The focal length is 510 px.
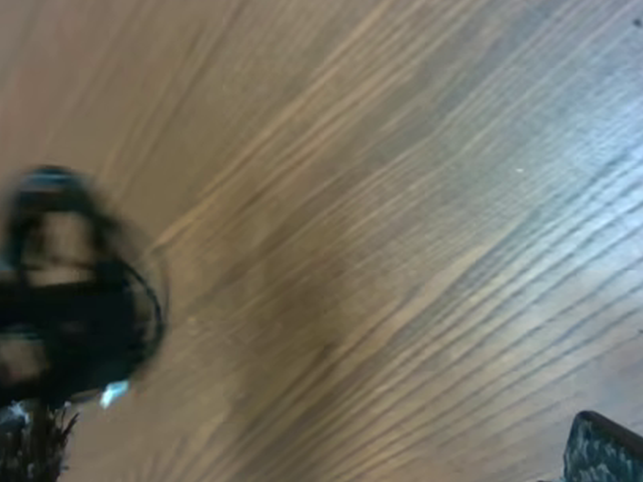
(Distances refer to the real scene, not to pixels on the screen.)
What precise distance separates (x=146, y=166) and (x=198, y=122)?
7.9 centimetres

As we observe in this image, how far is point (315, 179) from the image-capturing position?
35.3 centimetres

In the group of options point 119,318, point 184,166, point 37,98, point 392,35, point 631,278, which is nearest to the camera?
point 119,318

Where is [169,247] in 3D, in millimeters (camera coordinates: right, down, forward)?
(-133, 6, 450)

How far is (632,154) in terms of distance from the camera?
0.240 m

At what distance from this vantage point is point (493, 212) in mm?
278

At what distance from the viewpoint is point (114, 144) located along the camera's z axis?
1.665 ft

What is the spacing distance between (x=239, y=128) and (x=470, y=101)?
0.185 metres

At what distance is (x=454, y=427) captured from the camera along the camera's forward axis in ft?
0.950

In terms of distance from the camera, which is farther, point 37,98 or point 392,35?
point 37,98

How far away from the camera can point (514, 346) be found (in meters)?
0.270

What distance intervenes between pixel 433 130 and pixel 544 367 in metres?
0.144

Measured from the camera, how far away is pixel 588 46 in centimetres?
25.2

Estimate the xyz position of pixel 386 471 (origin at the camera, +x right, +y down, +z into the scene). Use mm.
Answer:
(40, 143, 315)

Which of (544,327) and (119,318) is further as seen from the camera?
(544,327)

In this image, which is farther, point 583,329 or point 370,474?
point 370,474

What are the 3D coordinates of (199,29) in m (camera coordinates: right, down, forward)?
(-0.102, -0.178, 0.431)

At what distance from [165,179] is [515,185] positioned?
30.5cm

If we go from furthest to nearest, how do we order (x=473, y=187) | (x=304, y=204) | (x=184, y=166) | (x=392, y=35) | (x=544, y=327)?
(x=184, y=166), (x=304, y=204), (x=392, y=35), (x=473, y=187), (x=544, y=327)

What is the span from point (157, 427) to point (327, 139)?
302mm

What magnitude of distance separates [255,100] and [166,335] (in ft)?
0.715

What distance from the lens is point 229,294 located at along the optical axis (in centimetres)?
40.2

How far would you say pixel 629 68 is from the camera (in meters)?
0.241
